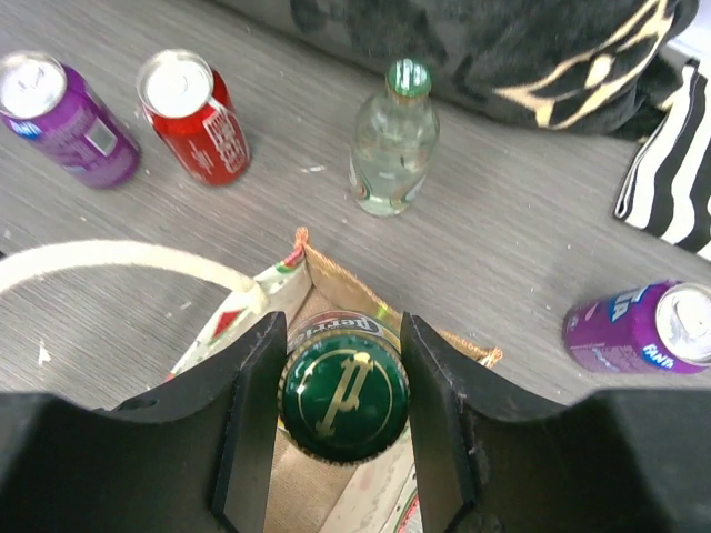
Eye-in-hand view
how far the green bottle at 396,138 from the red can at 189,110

Approximately 148 mm

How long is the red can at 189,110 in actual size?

Approximately 115 mm

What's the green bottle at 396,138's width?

Approximately 57 mm

